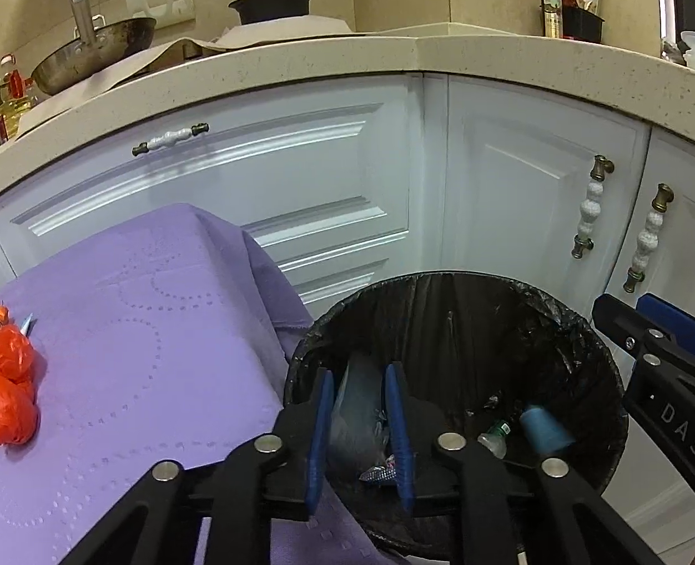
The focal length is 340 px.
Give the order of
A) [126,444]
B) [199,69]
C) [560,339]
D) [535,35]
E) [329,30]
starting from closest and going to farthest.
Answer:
[126,444] → [560,339] → [199,69] → [329,30] → [535,35]

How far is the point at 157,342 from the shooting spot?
7.32 inches

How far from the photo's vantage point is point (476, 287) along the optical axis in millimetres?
331

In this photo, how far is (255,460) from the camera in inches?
2.74

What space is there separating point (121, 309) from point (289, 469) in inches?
8.45

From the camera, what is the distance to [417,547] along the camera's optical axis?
0.466ft

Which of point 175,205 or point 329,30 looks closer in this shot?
point 175,205

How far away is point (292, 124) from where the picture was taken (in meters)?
0.480

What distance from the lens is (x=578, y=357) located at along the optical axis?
0.254m

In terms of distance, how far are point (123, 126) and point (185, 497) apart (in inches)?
19.84

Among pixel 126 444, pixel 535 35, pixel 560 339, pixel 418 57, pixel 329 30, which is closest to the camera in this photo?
pixel 126 444

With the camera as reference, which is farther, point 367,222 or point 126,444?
point 367,222

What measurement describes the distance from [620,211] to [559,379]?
0.602 ft

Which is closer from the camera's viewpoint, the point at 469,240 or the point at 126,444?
the point at 126,444

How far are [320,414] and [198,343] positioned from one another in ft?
0.399

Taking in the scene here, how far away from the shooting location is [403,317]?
34.2 cm

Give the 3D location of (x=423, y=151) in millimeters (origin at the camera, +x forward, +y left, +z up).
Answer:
(585, -138, 242)

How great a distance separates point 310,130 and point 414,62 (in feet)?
0.678

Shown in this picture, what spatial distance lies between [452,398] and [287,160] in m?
0.419

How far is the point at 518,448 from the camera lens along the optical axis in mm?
293

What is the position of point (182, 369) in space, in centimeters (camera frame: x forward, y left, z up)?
(16.8, 9.1, -4.7)

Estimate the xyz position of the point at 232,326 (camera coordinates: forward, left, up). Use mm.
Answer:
(198, 70, -26)

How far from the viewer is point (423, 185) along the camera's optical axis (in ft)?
2.050
